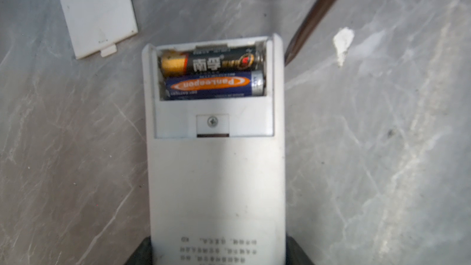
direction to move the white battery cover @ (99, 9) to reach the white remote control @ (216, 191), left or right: right
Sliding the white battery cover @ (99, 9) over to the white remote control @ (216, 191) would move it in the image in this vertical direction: down.
